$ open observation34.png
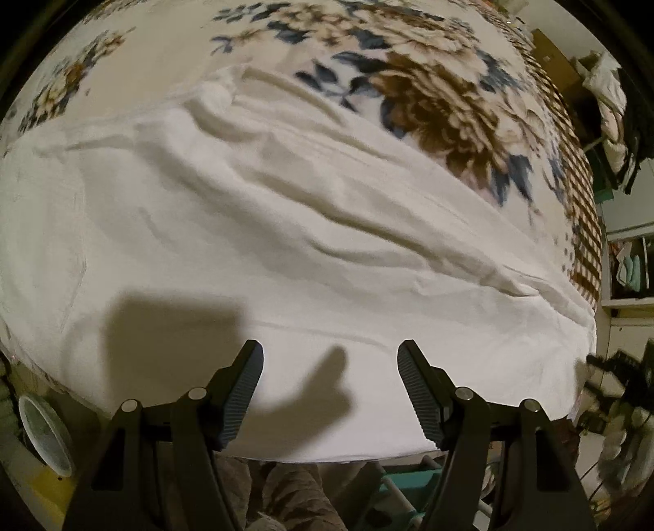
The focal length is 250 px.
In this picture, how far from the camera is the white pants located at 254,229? 0.145 m
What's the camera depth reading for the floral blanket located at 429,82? 0.170 m
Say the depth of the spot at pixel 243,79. 0.137 m
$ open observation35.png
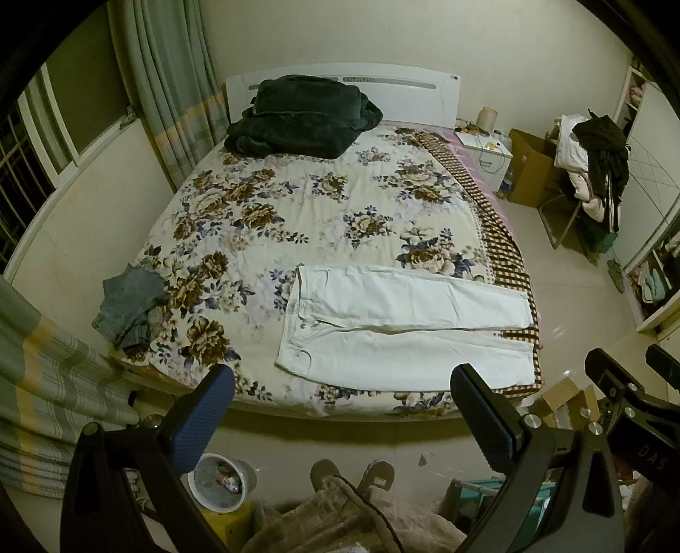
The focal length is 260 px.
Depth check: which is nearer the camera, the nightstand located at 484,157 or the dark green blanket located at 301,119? the dark green blanket
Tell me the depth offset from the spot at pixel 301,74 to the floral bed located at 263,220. -0.371 m
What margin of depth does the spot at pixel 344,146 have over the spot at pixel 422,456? 0.388 m
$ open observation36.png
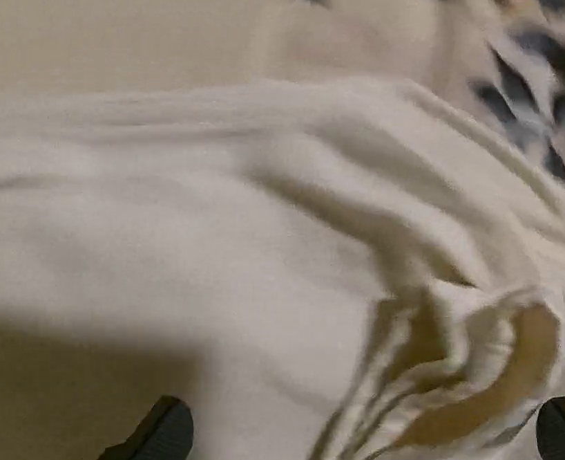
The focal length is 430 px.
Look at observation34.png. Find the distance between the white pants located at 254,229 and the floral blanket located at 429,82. 0.212 m
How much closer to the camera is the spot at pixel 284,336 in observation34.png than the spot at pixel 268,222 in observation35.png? 0.839 m
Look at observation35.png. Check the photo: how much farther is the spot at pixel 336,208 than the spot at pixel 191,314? 0.262 m
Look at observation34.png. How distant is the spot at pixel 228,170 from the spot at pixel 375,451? 0.225 m
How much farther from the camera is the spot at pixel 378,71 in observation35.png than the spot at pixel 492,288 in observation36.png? 1.200 m
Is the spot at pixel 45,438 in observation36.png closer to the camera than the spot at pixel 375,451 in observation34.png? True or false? true
